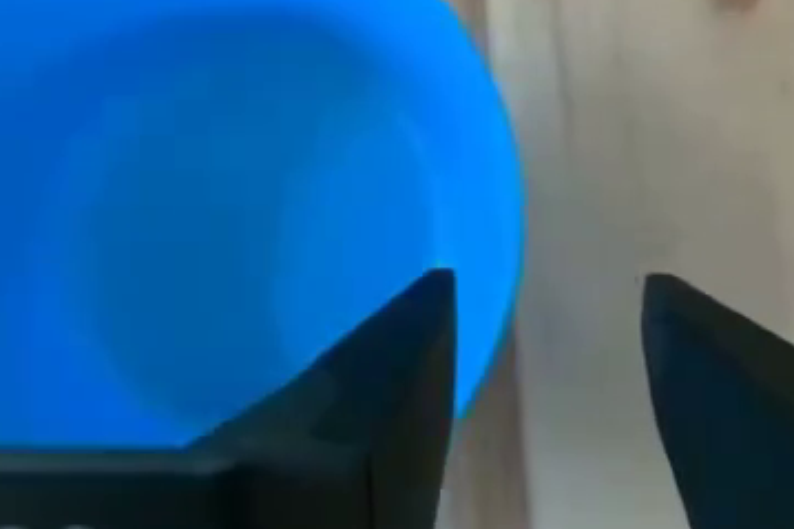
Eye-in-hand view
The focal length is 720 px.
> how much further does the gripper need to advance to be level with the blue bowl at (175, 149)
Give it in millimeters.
Approx. 66 millimeters.
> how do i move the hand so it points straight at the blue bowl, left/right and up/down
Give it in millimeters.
Left by 87 millimeters; up by 5 millimeters.
